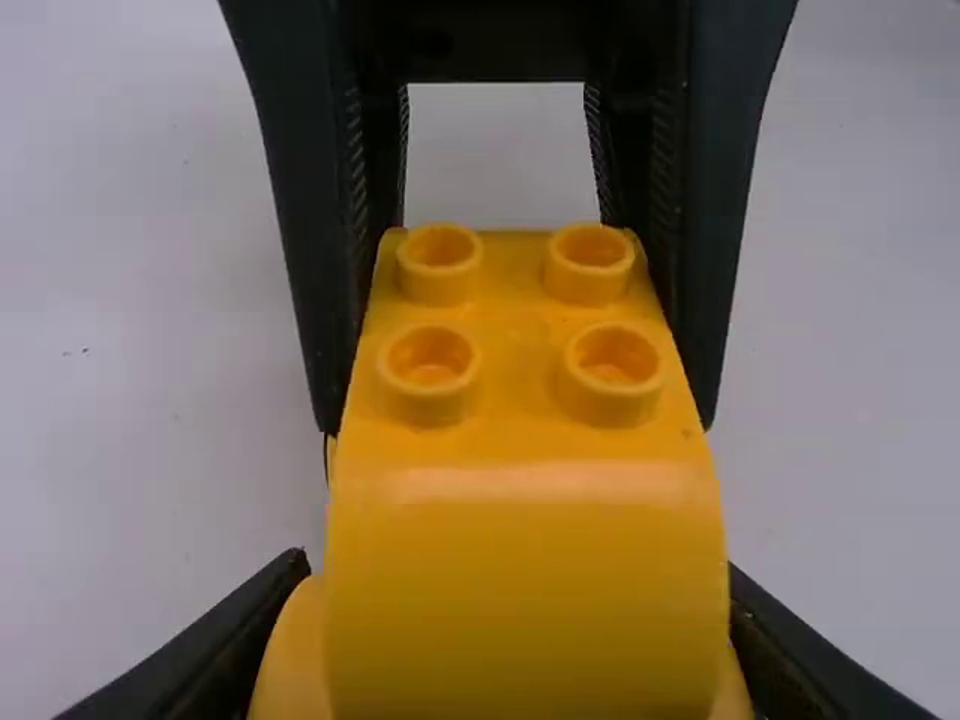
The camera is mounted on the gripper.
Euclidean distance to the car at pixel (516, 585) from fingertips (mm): 49
